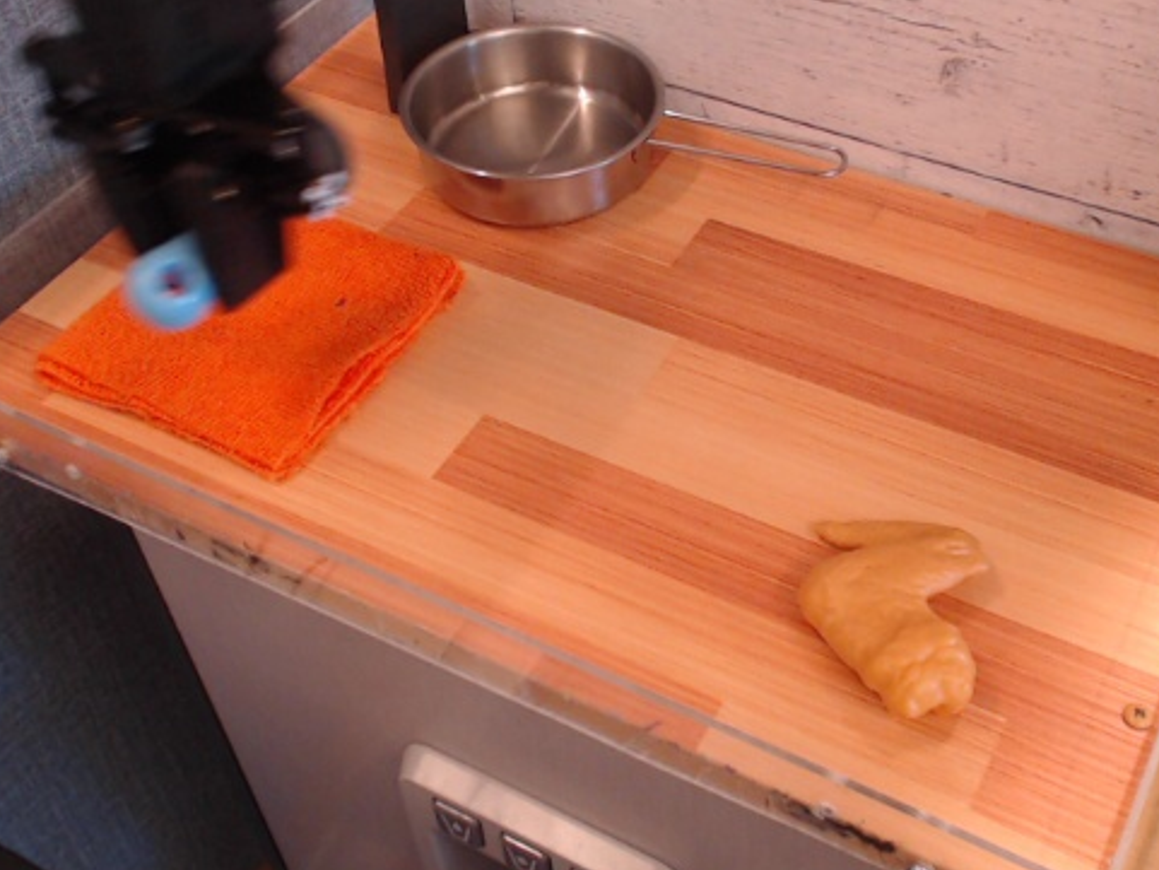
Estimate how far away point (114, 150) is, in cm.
40.2
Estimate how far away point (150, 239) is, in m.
0.423
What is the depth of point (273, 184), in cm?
38.6
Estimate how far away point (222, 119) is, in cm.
37.5
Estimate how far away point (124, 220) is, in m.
0.417
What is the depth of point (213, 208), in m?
0.390
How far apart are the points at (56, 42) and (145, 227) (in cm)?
5.7
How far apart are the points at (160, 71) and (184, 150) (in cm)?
2.9
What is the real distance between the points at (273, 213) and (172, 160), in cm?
3.1
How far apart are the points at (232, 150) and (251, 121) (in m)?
0.019
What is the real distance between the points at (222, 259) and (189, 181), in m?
0.024
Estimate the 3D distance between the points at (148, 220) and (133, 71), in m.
0.055
